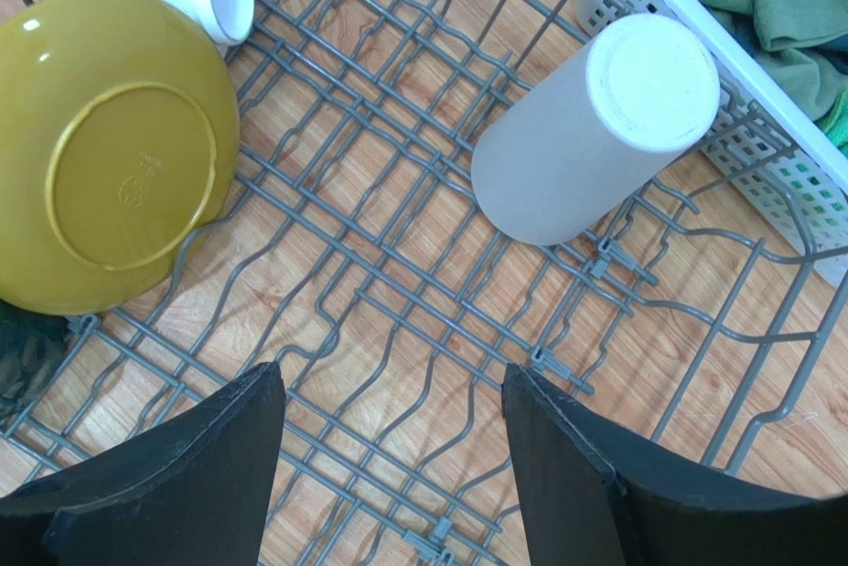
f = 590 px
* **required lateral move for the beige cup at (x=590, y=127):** right
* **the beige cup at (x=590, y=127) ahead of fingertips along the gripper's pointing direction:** 13.3 cm
